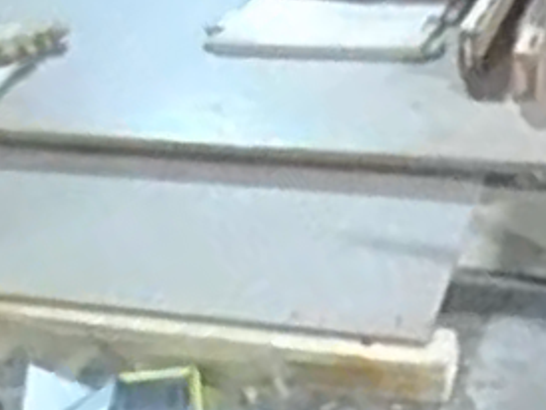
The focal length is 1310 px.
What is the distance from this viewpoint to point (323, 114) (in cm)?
115.9

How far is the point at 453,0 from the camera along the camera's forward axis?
4.496ft

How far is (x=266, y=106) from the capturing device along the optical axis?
3.881ft

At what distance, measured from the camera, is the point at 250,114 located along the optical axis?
3.833 ft

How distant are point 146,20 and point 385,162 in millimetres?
464

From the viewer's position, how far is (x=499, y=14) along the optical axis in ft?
4.117

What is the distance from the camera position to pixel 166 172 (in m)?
1.143

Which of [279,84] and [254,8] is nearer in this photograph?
[279,84]

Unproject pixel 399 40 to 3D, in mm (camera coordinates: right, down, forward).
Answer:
(123, -160, 1284)

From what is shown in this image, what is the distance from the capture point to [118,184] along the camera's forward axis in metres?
1.133

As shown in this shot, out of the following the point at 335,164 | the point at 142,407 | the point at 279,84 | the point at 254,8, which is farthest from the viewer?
the point at 254,8

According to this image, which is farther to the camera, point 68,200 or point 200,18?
point 200,18

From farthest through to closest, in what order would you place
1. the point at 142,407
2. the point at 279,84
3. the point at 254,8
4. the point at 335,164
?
the point at 254,8
the point at 279,84
the point at 335,164
the point at 142,407

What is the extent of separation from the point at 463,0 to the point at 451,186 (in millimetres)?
355

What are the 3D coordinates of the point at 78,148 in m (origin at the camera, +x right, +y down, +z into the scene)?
(-0.175, -0.051, 1.176)

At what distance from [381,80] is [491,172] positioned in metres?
0.177

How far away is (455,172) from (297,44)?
0.297 metres

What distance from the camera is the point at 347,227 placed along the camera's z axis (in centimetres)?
104.4

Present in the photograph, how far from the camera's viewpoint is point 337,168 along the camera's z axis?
1108mm

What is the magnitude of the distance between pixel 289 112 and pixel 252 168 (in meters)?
0.085

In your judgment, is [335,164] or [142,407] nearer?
[142,407]

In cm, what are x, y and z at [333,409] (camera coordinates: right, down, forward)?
(4.2, 14.1, 89.9)

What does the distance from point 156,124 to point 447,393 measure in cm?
41.9
